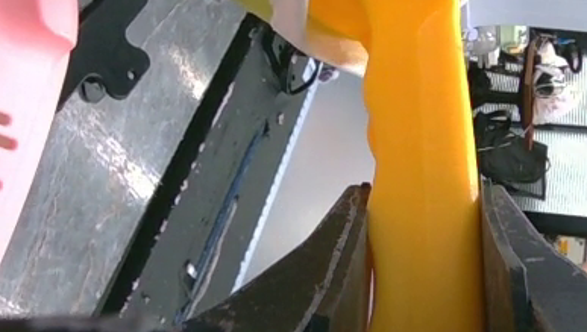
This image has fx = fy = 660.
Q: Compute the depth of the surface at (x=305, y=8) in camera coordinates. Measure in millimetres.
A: 153mm
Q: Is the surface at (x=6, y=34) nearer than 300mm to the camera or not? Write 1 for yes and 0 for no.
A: 1
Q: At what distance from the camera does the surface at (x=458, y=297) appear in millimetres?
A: 114mm
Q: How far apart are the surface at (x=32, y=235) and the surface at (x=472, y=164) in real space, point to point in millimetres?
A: 296mm
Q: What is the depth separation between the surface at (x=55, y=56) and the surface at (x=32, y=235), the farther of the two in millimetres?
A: 138mm
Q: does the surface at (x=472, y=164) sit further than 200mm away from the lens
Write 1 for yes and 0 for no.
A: 0
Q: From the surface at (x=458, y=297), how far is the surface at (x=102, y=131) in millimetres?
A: 325mm
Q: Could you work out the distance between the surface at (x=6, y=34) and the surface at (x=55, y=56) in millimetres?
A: 19mm
